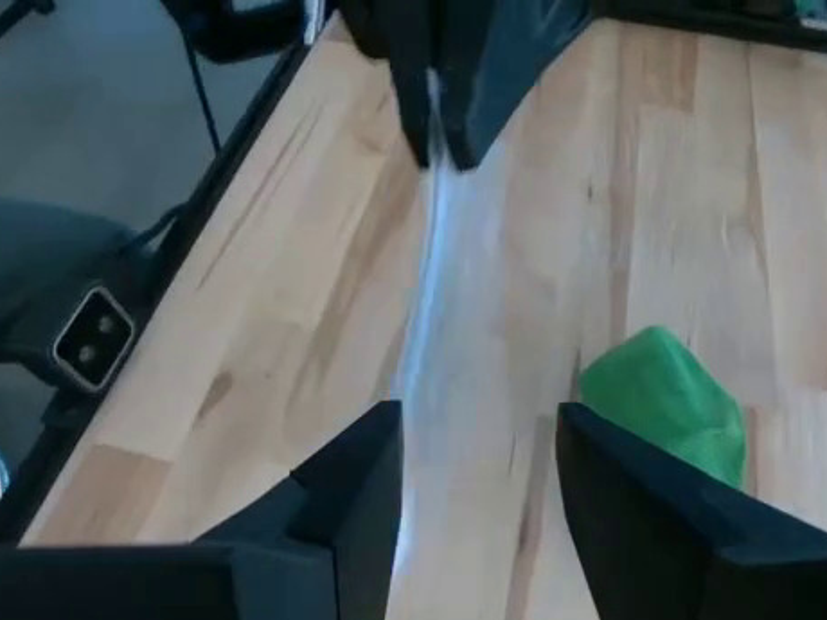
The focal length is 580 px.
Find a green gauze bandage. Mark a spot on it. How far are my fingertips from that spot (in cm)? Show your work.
Where the fingertips would meet: pixel (484, 425), depth ≈ 10.9 cm
Green gauze bandage: pixel (648, 387), depth ≈ 28.1 cm
Forward = object depth - fingertip depth = 28.1 - 10.9 = 17.2 cm
Right of the fingertips ≈ 9.5 cm
Down from the fingertips ≈ 1.1 cm
Distance = √(forward² + right² + down²) = √(17.2² + 9.5² + 1.1²) = 19.7 cm
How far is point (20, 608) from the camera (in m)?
0.036
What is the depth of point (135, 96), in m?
1.511
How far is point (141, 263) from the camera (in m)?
0.342
